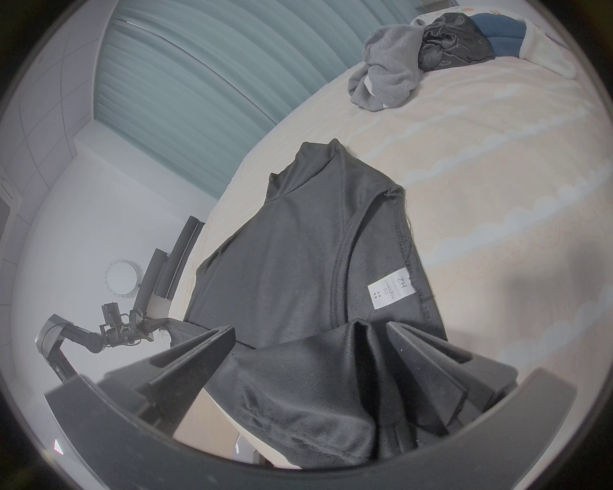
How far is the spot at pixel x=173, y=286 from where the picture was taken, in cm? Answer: The depth of the spot at pixel x=173, y=286 is 176 centimetres.
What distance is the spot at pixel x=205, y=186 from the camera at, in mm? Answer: The distance between the lens and the spot at pixel x=205, y=186 is 2330 millimetres.
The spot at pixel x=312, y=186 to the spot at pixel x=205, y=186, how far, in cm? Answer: The distance from the spot at pixel x=312, y=186 to the spot at pixel x=205, y=186 is 278 centimetres.
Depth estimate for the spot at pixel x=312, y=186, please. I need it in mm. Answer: The depth of the spot at pixel x=312, y=186 is 236 millimetres.
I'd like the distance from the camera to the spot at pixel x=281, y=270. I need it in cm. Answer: Along the camera's viewing axis, the spot at pixel x=281, y=270 is 20 centimetres out.
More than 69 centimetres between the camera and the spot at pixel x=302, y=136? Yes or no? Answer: No.
